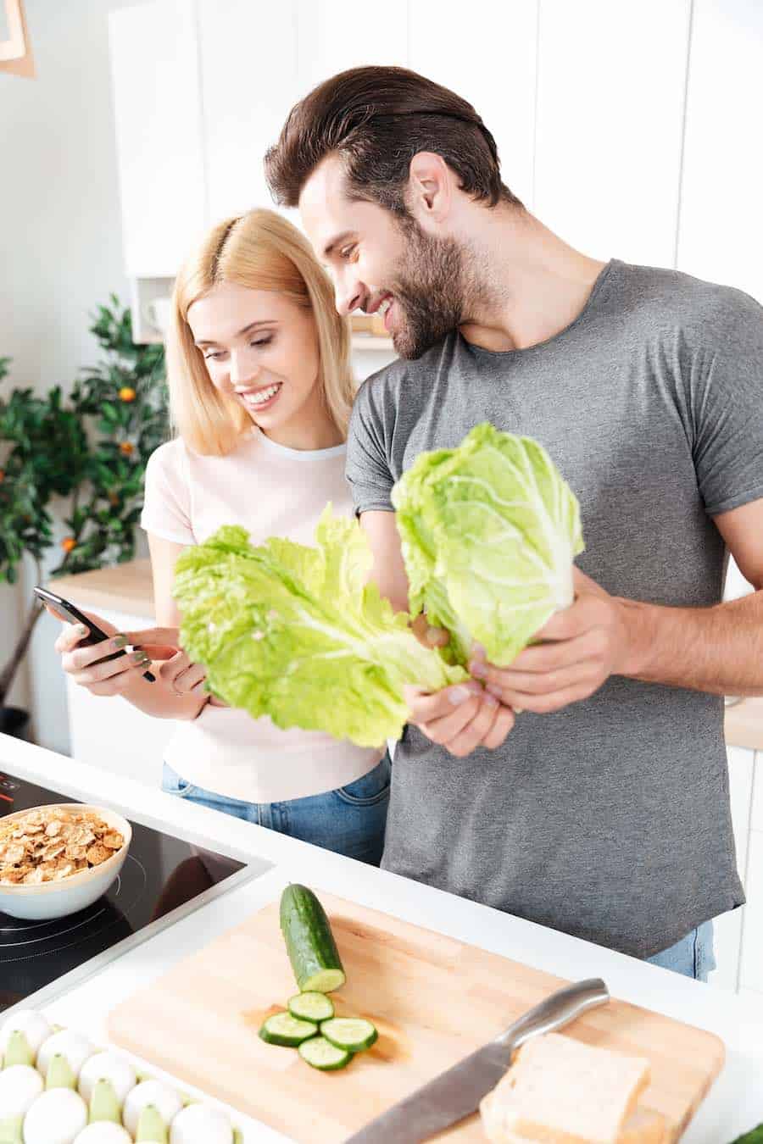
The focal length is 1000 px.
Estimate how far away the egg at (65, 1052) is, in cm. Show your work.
Edge pixels: (38, 1052), (93, 1052)
True size ~ 4.9 cm
Size in pixels = 93 - 38 = 55 px
Distance from the camera = focal length * true size / size in pixels = 1000 * 4.9 / 55 = 89.1 cm
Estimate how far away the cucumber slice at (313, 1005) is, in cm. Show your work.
Edge pixels: (287, 1003), (334, 1012)
True size ~ 4.5 cm
Size in pixels = sqrt((334 - 287)**2 + (1012 - 1003)**2) = 48 px
Distance from the camera = focal length * true size / size in pixels = 1000 * 4.5 / 48 = 93.8 cm
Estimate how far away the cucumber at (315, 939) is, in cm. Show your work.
Edge pixels: (291, 884), (325, 995)
True size ~ 11.7 cm
Size in pixels = sqrt((325 - 291)**2 + (995 - 884)**2) = 116 px
Distance from the camera = focal length * true size / size in pixels = 1000 * 11.7 / 116 = 100.9 cm
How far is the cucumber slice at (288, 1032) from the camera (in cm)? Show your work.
Edge pixels: (259, 1029), (318, 1029)
True size ~ 5.4 cm
Size in pixels = 318 - 259 = 59 px
Distance from the camera = focal length * true size / size in pixels = 1000 * 5.4 / 59 = 91.5 cm
